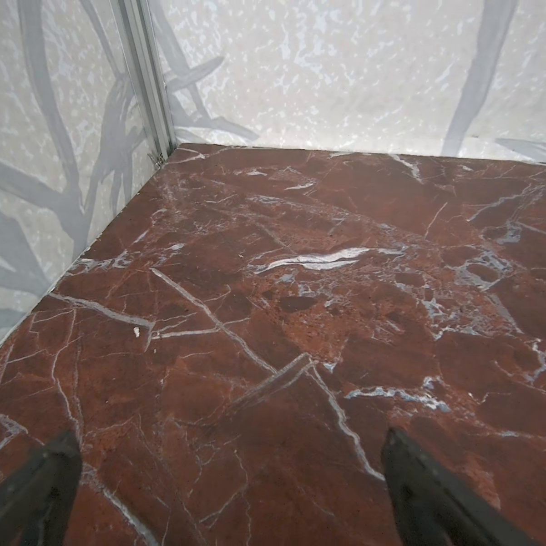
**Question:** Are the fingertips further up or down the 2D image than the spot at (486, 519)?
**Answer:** Up.

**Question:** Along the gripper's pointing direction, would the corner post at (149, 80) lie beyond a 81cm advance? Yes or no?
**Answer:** No.

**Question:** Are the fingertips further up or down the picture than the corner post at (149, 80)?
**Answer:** Down.

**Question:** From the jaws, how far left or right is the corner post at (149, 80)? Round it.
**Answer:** 10cm to the left.

